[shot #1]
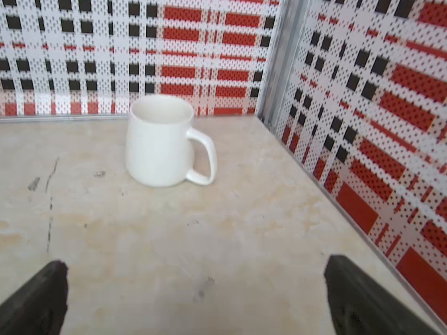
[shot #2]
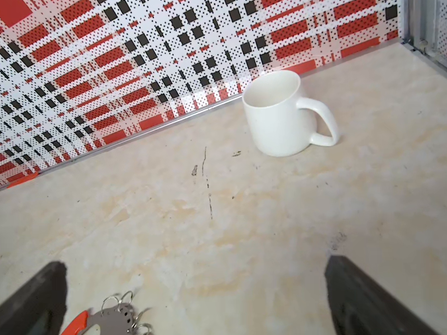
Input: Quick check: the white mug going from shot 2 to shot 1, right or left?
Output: left
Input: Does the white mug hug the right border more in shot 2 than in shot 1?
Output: yes
